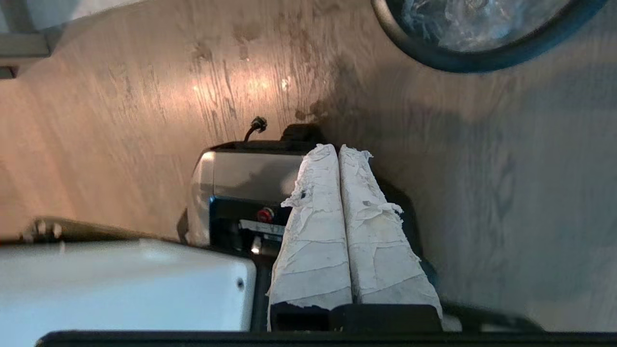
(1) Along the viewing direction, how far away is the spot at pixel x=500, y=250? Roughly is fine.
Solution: 0.69 metres
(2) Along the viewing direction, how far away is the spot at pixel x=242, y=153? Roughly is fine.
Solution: 0.56 metres
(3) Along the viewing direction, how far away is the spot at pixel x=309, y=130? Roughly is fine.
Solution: 0.71 metres
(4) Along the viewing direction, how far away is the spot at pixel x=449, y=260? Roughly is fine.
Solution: 0.76 metres
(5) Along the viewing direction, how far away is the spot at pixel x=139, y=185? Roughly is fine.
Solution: 1.17 metres
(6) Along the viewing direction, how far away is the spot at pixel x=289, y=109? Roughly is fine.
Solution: 0.78 metres
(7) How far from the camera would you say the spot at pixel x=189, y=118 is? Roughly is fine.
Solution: 0.93 metres
